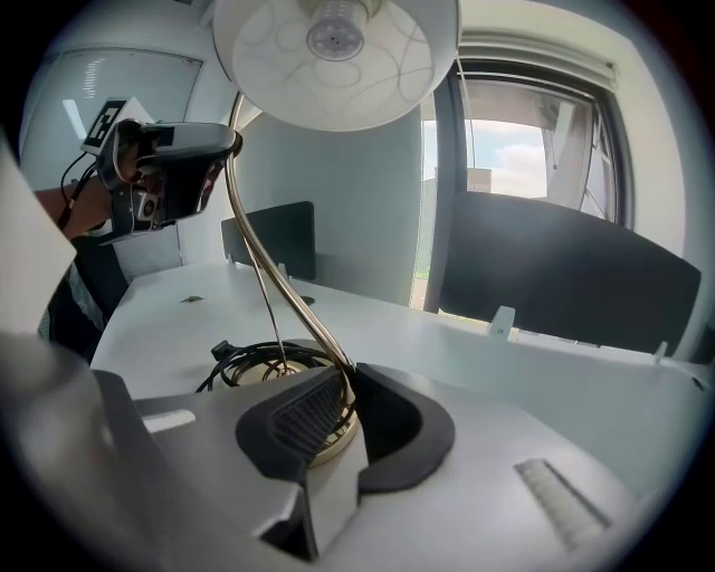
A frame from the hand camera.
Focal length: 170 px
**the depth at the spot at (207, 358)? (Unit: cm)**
18.9

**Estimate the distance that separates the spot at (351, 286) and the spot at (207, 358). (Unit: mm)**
505

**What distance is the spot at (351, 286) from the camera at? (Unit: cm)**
64.3

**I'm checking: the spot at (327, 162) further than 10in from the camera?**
yes

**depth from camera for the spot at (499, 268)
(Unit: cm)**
23.9

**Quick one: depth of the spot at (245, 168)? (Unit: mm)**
835

